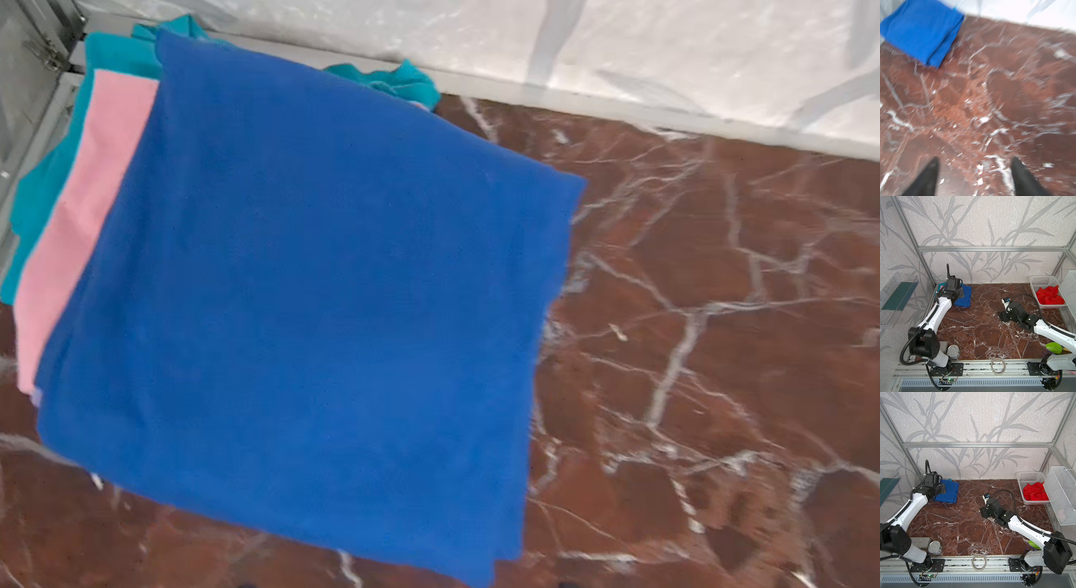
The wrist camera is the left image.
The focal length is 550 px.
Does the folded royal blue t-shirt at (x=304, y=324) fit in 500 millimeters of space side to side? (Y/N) Y
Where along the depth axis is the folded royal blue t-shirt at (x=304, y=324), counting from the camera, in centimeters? It's roughly 27.2 centimeters from the lens.
